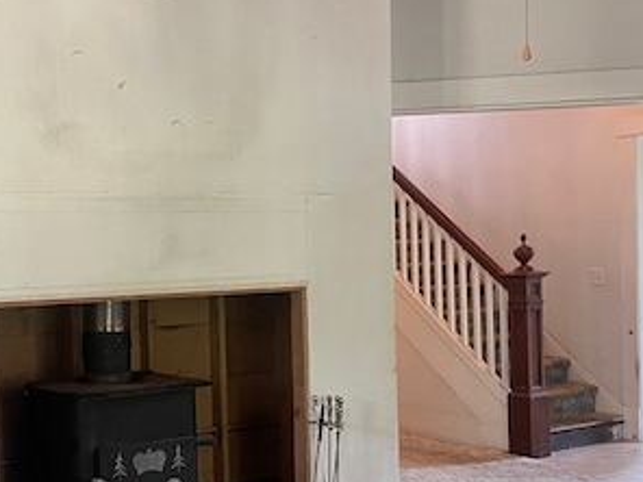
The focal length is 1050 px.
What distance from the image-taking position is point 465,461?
637cm

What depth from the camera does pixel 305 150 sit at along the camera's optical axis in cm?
409

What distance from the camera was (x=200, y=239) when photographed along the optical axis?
12.3 ft

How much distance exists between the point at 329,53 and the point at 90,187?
3.91 feet

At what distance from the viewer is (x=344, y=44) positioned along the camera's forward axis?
4227mm

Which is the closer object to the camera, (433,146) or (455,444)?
(455,444)

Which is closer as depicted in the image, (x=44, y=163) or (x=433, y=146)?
(x=44, y=163)

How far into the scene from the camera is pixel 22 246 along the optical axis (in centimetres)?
332

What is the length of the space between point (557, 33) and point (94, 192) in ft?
8.52

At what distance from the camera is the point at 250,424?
4486 mm

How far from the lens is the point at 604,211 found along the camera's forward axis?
7421 mm

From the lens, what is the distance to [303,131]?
4085 mm

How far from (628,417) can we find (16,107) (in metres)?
5.21

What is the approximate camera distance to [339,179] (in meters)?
4.21

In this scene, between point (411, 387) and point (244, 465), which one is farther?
point (411, 387)

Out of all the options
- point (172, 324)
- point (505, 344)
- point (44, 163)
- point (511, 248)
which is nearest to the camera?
point (44, 163)

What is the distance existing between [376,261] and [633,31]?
177 centimetres

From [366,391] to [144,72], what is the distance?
157 cm

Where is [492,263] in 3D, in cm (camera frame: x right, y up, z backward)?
(108, -15, -691)

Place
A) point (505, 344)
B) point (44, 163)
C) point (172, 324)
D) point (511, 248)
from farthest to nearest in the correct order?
point (511, 248)
point (505, 344)
point (172, 324)
point (44, 163)

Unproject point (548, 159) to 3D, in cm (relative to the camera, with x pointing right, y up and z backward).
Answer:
(160, 57, -777)

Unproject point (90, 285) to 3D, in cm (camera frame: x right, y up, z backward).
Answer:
(-78, -15, -346)

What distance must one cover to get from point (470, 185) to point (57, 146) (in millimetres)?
5269
